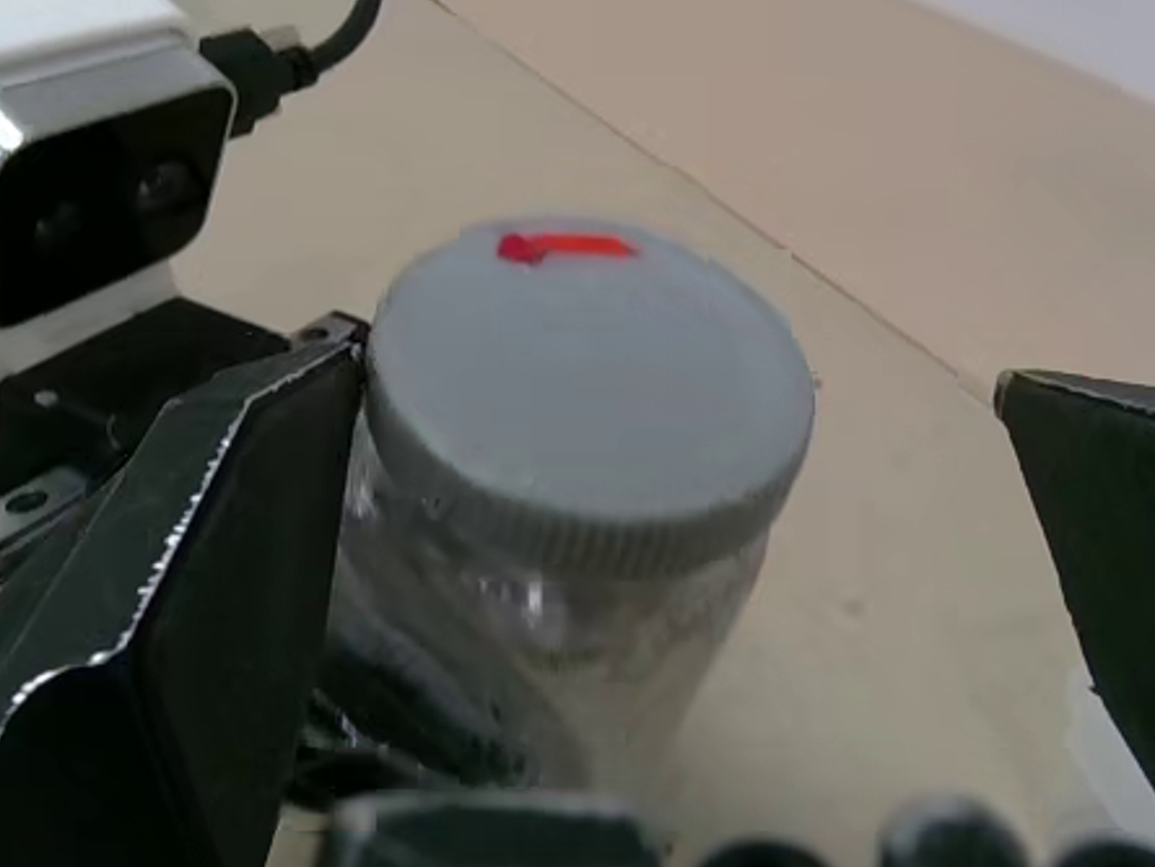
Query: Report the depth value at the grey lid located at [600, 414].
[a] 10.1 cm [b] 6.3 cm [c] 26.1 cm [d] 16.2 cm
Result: a
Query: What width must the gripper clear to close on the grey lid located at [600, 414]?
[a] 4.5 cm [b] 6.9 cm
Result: a
